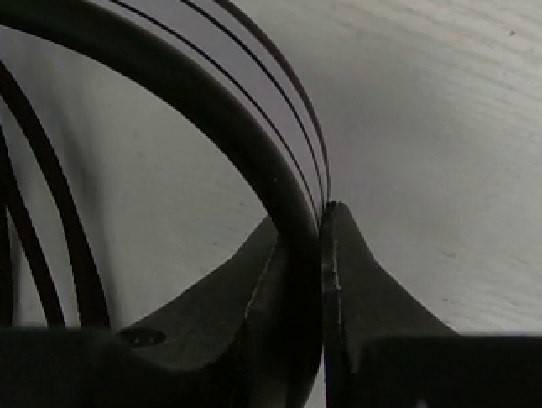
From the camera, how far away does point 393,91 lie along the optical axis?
18.8 cm

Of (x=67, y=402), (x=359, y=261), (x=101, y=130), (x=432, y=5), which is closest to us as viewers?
(x=67, y=402)

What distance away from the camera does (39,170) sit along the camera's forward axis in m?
0.213

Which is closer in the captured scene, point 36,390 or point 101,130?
point 36,390

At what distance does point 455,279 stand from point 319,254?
0.094 meters

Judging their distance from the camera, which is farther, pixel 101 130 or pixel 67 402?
pixel 101 130

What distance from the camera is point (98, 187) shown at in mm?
210

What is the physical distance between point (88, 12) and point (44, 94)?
120mm

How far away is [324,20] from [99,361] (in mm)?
166

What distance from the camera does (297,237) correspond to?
0.113 meters

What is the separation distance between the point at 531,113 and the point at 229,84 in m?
0.111

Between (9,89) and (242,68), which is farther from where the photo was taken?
(9,89)

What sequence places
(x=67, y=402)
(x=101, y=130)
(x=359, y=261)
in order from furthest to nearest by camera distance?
(x=101, y=130) > (x=359, y=261) > (x=67, y=402)

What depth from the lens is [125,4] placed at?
0.335 ft

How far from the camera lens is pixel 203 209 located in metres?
0.206

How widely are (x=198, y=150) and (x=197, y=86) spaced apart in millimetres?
103

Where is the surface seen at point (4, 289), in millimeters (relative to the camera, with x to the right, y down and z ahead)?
(-83, 26, 218)

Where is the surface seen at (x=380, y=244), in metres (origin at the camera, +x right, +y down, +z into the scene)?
(0.033, 0.012, 0.198)

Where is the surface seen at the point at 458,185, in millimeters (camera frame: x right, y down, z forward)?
(56, -5, 190)

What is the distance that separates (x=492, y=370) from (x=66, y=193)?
0.602 ft

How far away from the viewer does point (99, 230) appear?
0.213 m

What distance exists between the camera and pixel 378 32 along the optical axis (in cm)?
18.6

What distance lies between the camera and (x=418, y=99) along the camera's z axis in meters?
0.187
